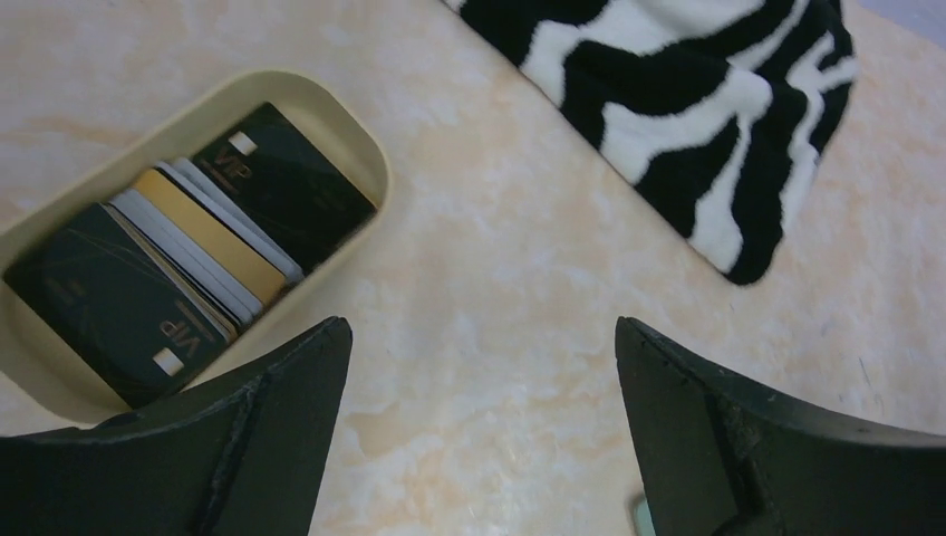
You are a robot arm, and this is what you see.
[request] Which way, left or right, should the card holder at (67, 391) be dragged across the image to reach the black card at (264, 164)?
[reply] right
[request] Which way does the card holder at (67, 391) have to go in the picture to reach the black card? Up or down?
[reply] up
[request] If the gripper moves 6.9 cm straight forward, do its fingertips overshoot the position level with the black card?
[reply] No.
